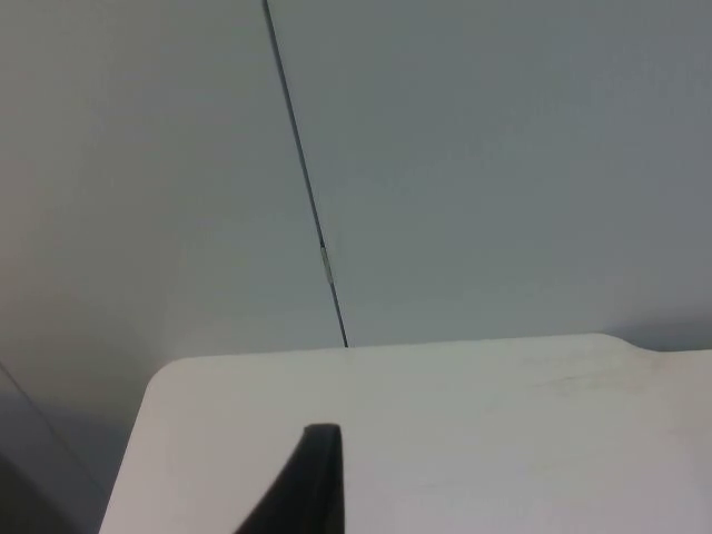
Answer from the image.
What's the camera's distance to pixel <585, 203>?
Roughly 0.598 m
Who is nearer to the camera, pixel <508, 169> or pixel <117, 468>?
Pixel <508, 169>
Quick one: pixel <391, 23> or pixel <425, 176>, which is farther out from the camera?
Pixel <425, 176>
